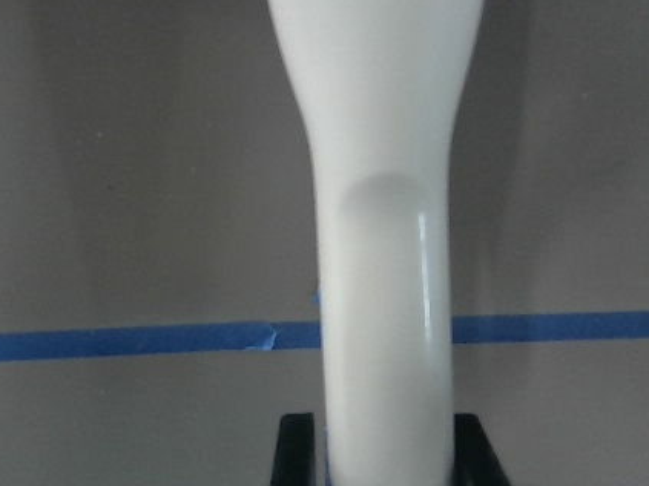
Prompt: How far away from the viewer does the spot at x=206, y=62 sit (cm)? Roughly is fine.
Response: 17 cm

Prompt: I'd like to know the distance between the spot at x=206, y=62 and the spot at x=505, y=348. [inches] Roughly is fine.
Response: 5 in

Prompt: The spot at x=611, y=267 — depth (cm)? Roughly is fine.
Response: 20 cm

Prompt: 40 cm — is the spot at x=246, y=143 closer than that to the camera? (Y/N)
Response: Y

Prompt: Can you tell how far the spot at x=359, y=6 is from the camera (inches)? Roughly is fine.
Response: 4 in

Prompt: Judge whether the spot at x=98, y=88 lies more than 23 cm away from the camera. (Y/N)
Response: N

